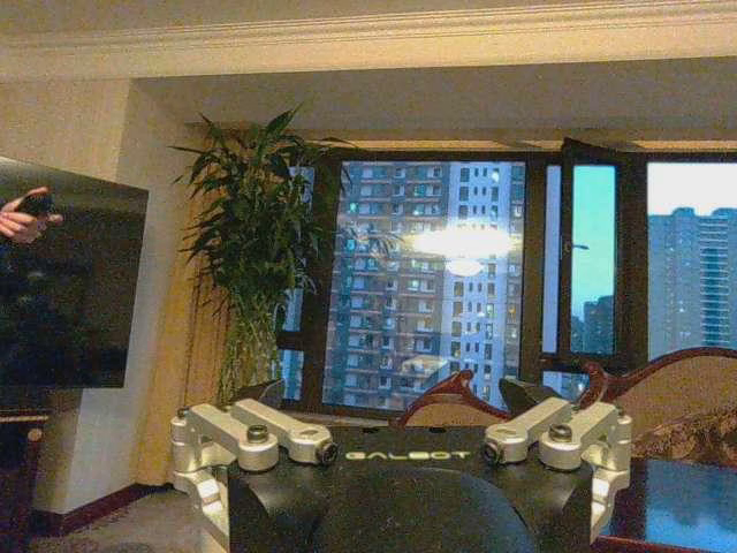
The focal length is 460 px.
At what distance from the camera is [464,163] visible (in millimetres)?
2952

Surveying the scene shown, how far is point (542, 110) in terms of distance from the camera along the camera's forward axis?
229.0cm

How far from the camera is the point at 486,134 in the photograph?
108.20 inches

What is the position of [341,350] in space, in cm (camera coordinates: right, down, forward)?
(-17.6, 44.8, 294.3)

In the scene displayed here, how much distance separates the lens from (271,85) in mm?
2216

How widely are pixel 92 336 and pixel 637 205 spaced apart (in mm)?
2981

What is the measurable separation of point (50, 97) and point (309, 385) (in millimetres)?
2123

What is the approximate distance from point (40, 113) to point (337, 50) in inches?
60.81

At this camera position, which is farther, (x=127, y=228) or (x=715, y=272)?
(x=715, y=272)

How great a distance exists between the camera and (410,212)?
297.1cm

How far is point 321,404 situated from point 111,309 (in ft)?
4.673

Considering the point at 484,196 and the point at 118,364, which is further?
the point at 484,196

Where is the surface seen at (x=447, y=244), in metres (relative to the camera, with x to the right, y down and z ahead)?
(0.505, -0.236, 2.916)

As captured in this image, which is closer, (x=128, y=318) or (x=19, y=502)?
(x=19, y=502)

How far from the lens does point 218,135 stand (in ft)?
7.181

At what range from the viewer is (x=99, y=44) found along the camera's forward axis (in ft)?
7.365

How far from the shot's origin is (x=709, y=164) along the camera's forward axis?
8.875 feet

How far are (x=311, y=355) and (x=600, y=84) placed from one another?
7.156ft

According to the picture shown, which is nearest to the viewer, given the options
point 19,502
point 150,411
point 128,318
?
point 19,502

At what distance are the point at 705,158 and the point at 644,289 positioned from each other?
0.883 metres

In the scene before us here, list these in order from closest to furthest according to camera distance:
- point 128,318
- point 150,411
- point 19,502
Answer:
point 19,502, point 128,318, point 150,411

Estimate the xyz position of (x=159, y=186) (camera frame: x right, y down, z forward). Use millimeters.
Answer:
(-1152, -526, 2494)

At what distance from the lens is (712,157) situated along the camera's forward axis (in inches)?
106.14
